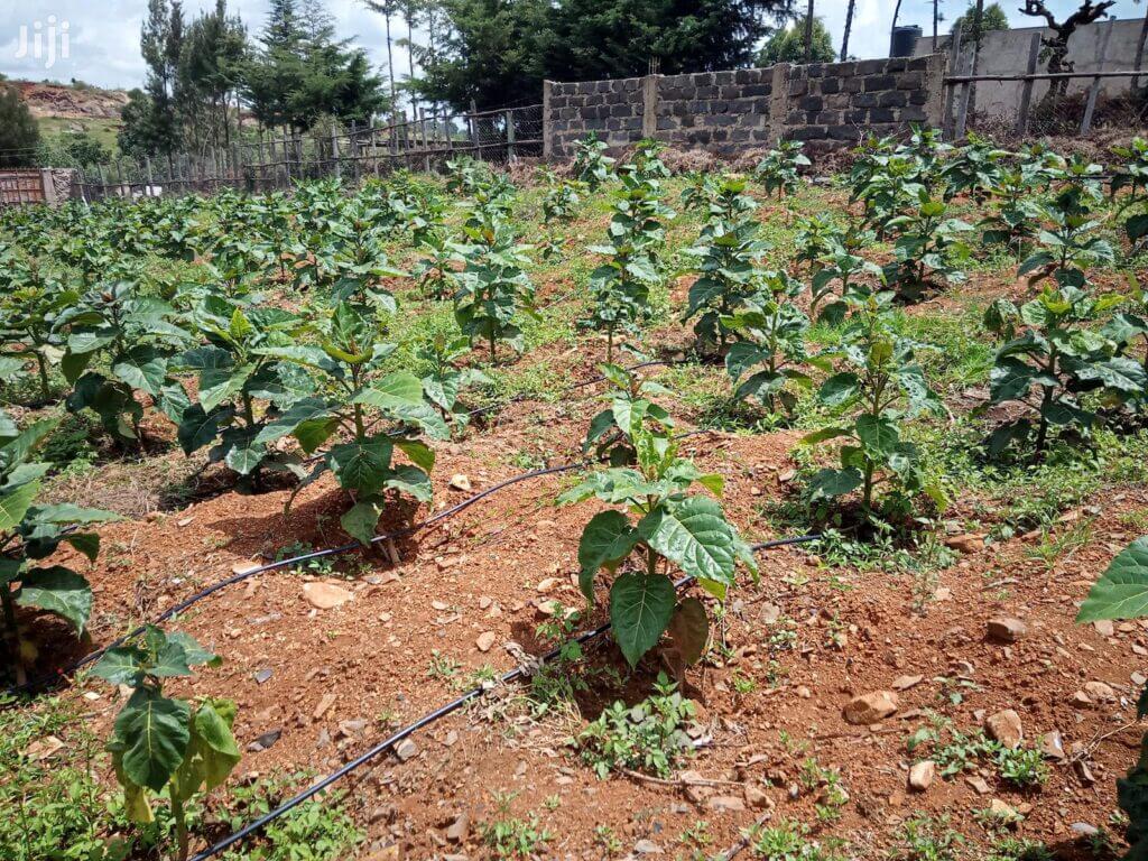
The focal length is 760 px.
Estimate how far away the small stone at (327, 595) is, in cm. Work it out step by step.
Edges: (302, 592), (354, 597)
Physical span ~ 21.7 cm
Span in the image = sqrt((354 - 302)**2 + (597 - 592)**2) = 52 px
Distance = focal length * physical span / span in the image = 760 * 21.7 / 52 = 317.2 cm
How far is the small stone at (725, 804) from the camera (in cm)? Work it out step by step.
Edges: (706, 804), (744, 803)
Physical span ~ 10.7 cm
Span in the image = sqrt((744 - 706)**2 + (804 - 803)**2) = 38 px
Distance = focal length * physical span / span in the image = 760 * 10.7 / 38 = 214.0 cm
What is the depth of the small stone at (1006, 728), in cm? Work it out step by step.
Edges: (1006, 708), (1006, 748)
Physical span ~ 11.4 cm
Span in the image = 748 - 708 = 40 px
Distance = focal length * physical span / span in the image = 760 * 11.4 / 40 = 216.6 cm
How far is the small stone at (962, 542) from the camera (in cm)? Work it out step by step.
Edges: (944, 543), (984, 543)
Physical span ~ 16.6 cm
Span in the image = 984 - 944 = 40 px
Distance = focal length * physical span / span in the image = 760 * 16.6 / 40 = 315.4 cm
